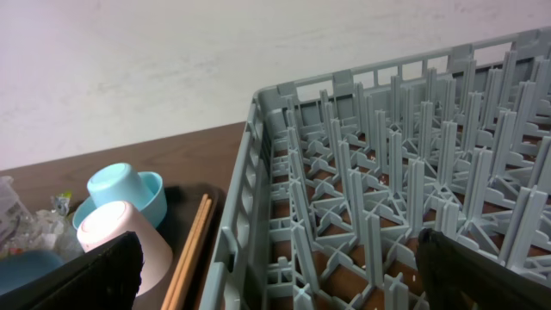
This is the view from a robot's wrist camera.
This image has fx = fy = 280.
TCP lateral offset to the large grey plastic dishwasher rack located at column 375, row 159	13.8 cm right.
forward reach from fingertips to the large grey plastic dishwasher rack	27.0 cm.
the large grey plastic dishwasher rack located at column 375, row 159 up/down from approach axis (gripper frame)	9.3 cm down.
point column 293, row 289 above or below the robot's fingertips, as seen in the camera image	Below.
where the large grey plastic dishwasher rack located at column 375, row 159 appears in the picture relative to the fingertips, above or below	Above.
